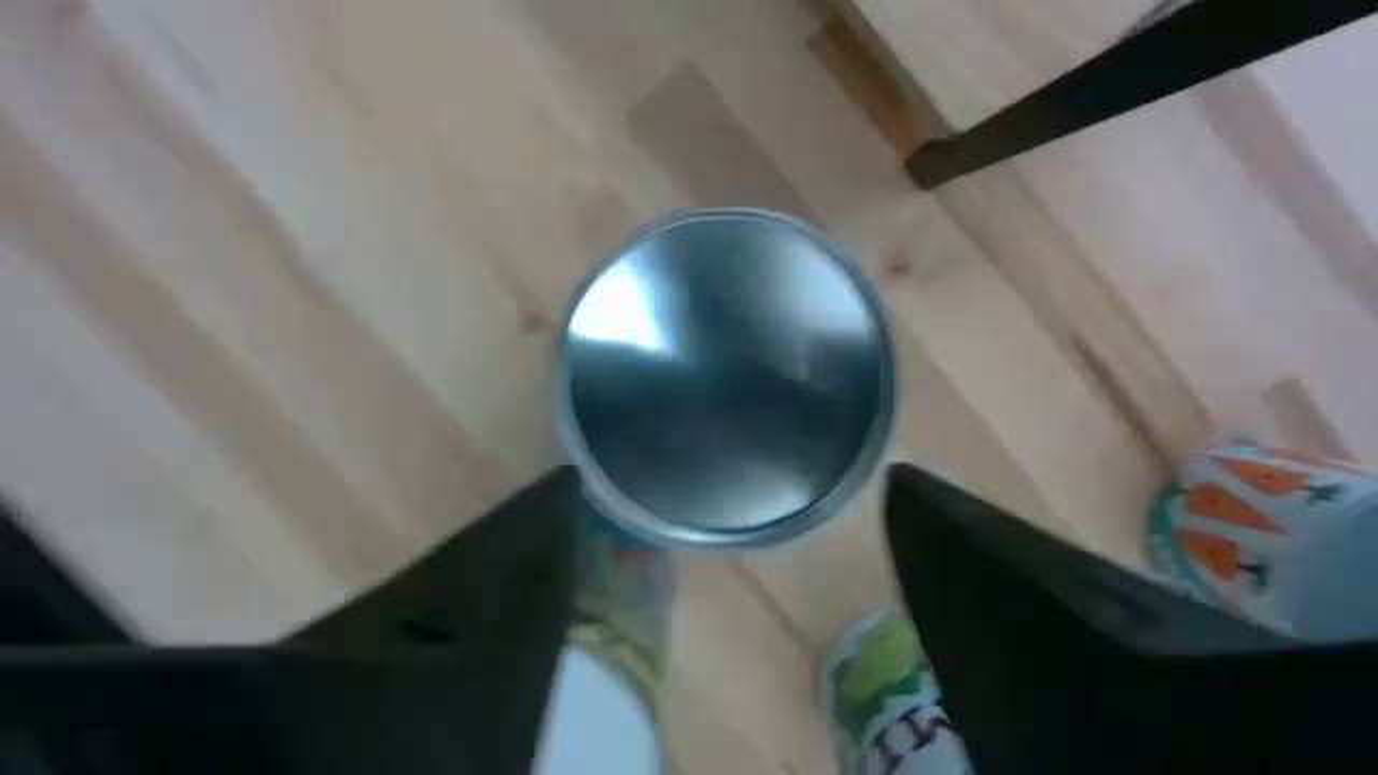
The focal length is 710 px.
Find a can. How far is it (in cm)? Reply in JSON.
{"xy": [728, 403], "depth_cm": 14.5}
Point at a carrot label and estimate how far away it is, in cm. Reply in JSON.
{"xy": [1236, 528], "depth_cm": 19.4}
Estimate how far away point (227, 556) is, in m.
0.248
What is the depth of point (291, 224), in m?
0.230
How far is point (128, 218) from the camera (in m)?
0.232
